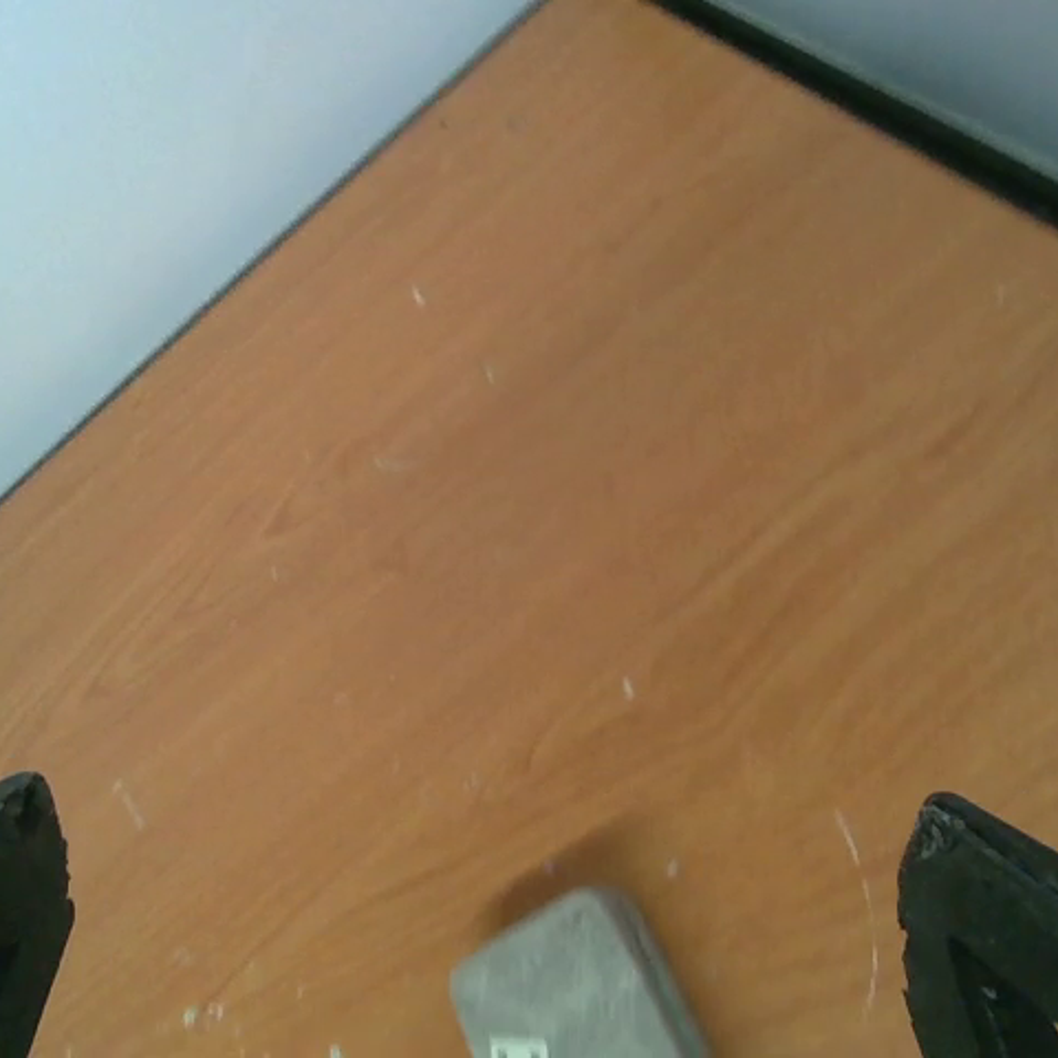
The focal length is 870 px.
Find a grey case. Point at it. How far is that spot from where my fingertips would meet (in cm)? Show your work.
Where the fingertips would meet: at (486, 818), depth ≈ 9.6 cm
Grey case: at (574, 981), depth ≈ 27.4 cm
Forward = object depth - fingertip depth = 27.4 - 9.6 = 17.8 cm
Right of the fingertips ≈ 3.1 cm
Down from the fingertips ≈ 11.4 cm
Total distance = √(forward² + right² + down²) = √(17.8² + 3.1² + 11.4²) = 21.4 cm
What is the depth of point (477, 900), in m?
0.335
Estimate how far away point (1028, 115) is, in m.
0.362
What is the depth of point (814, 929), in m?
0.280
